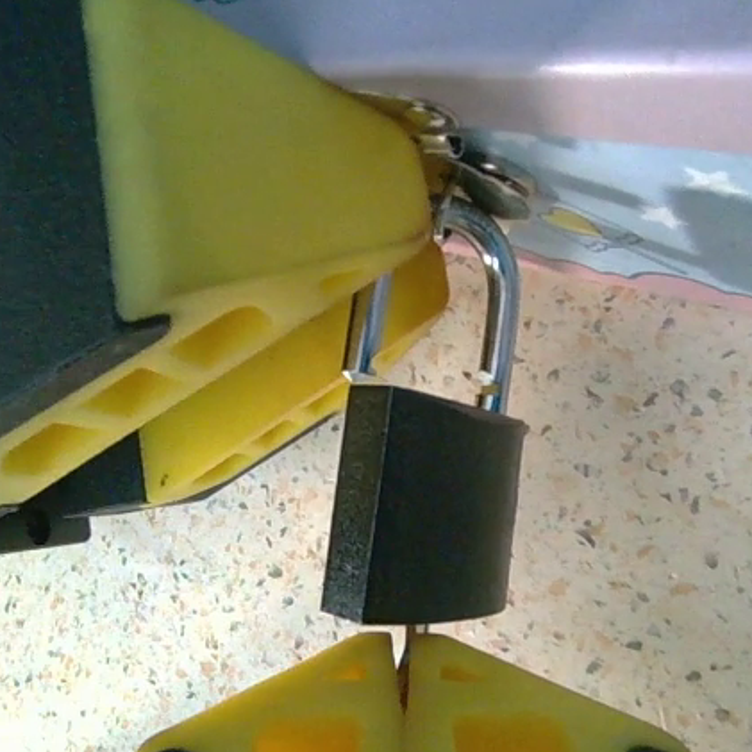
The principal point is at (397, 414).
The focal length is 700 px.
> Find x, y, z, in meters, such that the padlock is at the fingertip point plus (x, y, z) along the camera axes x right, y down, z forward.
[0.002, -0.023, -0.007]
> From the gripper's fingertips, what is the position of the key, in meters? Axes: x right, y down, z forward.
[-0.001, -0.005, -0.012]
